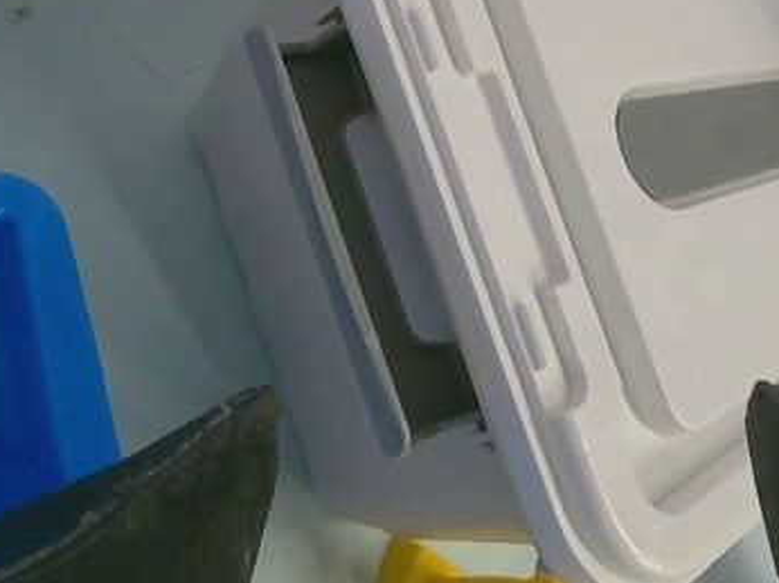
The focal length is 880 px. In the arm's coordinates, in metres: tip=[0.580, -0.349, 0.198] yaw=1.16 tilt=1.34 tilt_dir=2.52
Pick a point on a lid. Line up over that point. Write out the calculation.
Lid: at (615, 39)
Spot straight below the gripper: (401, 384)
Gap right in the image: about 0.068 m
Gap up in the image: about 0.110 m
Image right, in the arm's axes = (cos(yaw), sin(yaw)) = (cos(1.16), sin(1.16)) = (0.399, 0.917)
Image up, in the arm's axes = (-sin(yaw), cos(yaw)) = (-0.917, 0.399)
Move = gap right * image right + gap up * image up = 0.068 * (0.399, 0.917) + 0.110 * (-0.917, 0.399) = (-0.074, 0.106) m
New position = tip + move = (0.580, -0.349) + (-0.074, 0.106) = (0.506, -0.243) m
Length of the move = sqrt((-0.074)^2 + 0.106^2) = 0.129 m
Lined up to begin with (within 0.02 m)? 0.129 >= 0.02, so no
